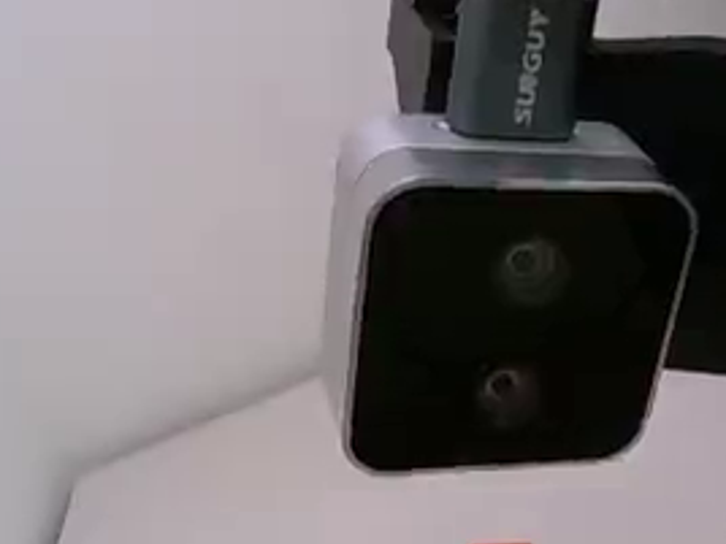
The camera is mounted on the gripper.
> How much distance separates the camera from pixel [234, 358]? I need it in centimetres.
98.1 centimetres
> For this image, determine the depth of pixel [96, 369]. I need it in centimetres.
97.0 centimetres
> Depth reading at pixel [716, 520]? I need it in centimetres.
59.9 centimetres
> Between pixel [234, 358] and pixel [337, 523], how far is it? I need it in centimetres.
25.8 centimetres
